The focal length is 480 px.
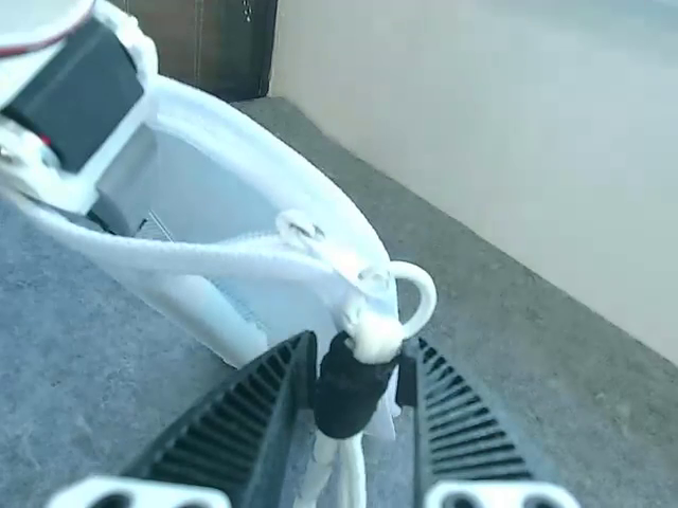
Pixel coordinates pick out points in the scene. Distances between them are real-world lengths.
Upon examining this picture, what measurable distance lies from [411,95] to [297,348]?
445mm

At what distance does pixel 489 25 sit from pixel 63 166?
1.345 feet

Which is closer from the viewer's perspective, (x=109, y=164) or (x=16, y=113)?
(x=16, y=113)

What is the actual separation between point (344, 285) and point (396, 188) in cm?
44.3

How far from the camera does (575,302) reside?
439 mm

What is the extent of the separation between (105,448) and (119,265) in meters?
0.182

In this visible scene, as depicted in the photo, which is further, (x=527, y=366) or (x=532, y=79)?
(x=532, y=79)

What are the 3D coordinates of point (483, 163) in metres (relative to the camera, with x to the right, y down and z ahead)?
(0.130, -0.090, 0.471)

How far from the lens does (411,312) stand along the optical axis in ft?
1.257

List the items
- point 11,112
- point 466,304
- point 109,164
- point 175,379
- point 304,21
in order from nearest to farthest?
point 11,112 < point 109,164 < point 175,379 < point 466,304 < point 304,21

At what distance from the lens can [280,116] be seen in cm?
63.4

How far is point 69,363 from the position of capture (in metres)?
0.284

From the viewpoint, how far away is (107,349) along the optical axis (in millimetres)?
297

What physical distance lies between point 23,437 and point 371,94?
45.8 centimetres

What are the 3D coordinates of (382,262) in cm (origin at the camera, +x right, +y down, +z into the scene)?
(0.8, 0.2, 11.6)

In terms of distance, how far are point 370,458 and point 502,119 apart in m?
0.322

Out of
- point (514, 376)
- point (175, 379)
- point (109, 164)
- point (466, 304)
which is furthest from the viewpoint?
point (466, 304)

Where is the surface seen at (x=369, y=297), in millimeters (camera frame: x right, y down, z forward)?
(4, 10, 114)

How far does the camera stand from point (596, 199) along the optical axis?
1.323 ft

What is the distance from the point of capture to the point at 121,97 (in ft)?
0.389

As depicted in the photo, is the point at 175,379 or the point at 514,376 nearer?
the point at 175,379

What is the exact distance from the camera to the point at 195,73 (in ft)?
2.076

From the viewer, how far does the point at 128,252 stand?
0.110 m
